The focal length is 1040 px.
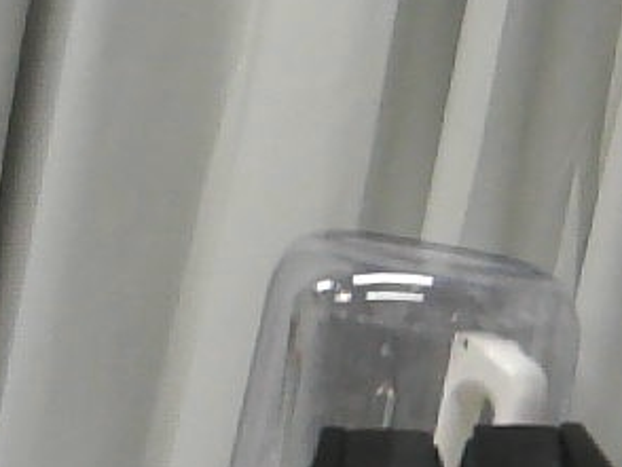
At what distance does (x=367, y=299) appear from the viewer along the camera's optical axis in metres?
0.622

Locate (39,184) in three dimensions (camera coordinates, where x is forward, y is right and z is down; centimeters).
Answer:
(74.1, -18.0, -3.3)

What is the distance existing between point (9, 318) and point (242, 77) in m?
0.227

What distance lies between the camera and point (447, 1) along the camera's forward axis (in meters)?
0.755

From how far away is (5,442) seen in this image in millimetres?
755

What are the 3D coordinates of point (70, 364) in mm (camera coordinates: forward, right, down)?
(758, -163, 91)

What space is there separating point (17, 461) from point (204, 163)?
240 millimetres

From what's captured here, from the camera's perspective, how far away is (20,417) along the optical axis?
0.754 m

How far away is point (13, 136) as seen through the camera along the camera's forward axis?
77.1cm

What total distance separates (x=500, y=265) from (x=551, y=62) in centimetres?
18.1

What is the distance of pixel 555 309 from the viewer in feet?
2.049

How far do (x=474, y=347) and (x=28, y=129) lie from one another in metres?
0.356

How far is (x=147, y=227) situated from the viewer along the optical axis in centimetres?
76.8

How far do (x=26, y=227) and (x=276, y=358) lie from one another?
201 mm

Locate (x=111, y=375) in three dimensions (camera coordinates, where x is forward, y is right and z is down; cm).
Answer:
(76.7, -13.8, 10.0)

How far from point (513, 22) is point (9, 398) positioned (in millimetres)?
431

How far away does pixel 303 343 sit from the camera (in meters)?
0.654

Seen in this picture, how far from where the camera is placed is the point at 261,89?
0.738 meters
